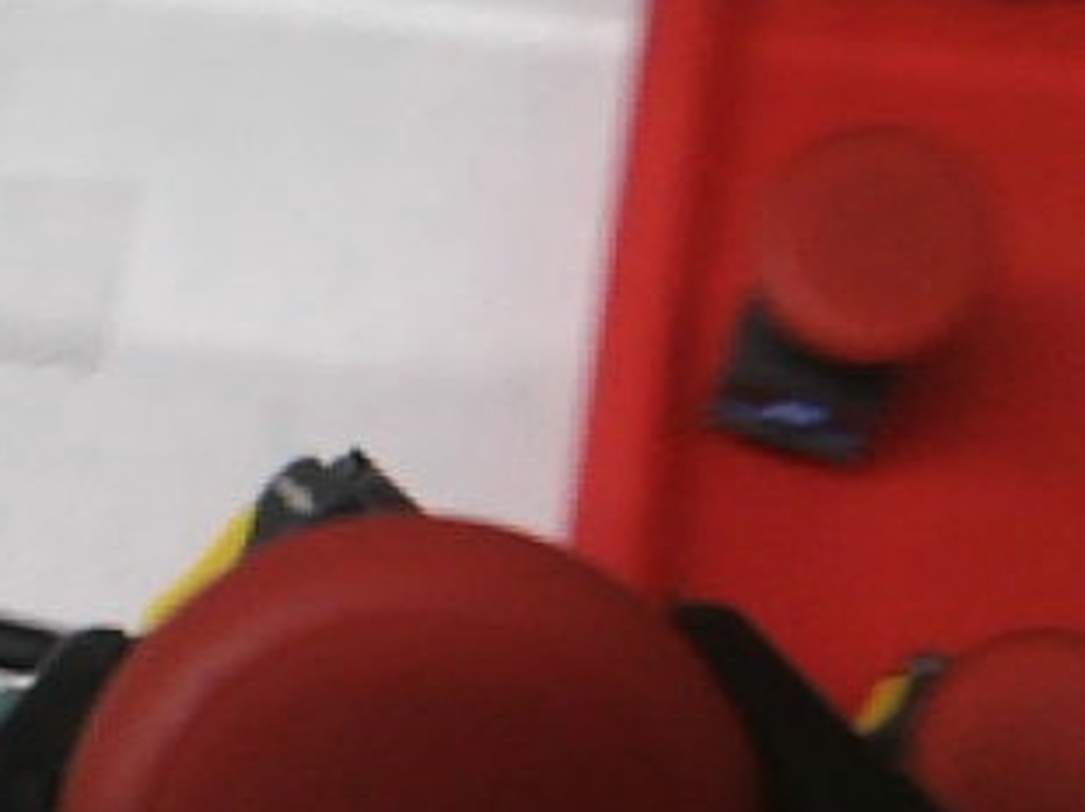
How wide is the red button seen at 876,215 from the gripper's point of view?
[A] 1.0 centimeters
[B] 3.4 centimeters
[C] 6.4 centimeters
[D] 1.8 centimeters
B
